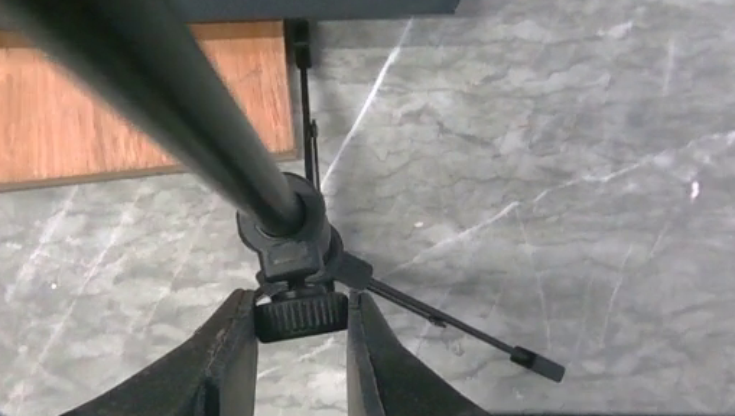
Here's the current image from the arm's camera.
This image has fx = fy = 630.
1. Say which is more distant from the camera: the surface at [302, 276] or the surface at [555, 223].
The surface at [555, 223]
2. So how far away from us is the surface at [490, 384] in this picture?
11.1 in
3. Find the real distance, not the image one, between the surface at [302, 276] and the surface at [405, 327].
6.0 in
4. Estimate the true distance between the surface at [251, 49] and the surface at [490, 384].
7.4 in
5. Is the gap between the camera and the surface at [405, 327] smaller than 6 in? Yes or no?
No
